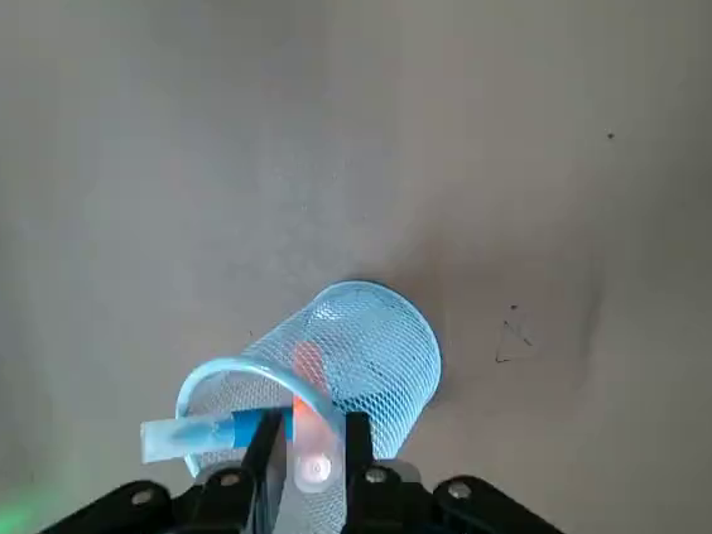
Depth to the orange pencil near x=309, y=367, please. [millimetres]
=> Approx. 185 millimeters
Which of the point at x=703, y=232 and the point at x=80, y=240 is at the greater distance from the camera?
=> The point at x=80, y=240
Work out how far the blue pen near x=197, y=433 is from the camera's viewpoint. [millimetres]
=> Approx. 195 millimeters
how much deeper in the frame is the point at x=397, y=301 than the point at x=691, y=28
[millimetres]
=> Approx. 76 millimeters
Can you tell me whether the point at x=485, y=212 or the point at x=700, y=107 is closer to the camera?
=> The point at x=700, y=107
